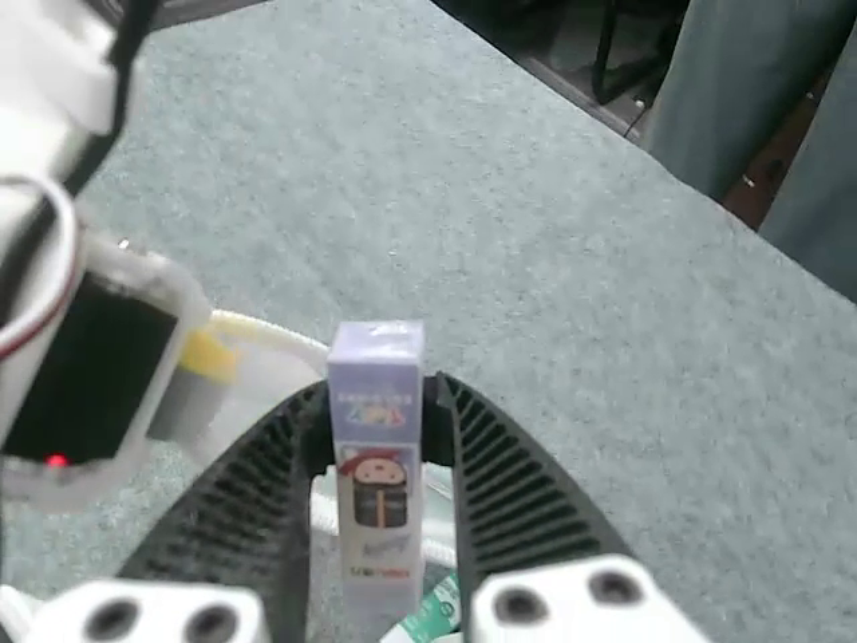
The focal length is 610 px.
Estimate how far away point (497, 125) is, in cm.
52.1
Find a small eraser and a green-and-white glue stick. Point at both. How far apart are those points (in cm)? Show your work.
Small eraser: pixel (379, 414), depth ≈ 12.1 cm
Green-and-white glue stick: pixel (435, 619), depth ≈ 29.4 cm
Difference in the image plane ≈ 12.8 cm
Depth difference = 29.4 - 12.1 = 17.3 cm
Straight-line distance = sqrt(difference in the image plane^2 + depth difference^2) = sqrt(12.8^2 + 17.3^2) = 21.5 cm
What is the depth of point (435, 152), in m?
0.50
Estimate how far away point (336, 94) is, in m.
0.53
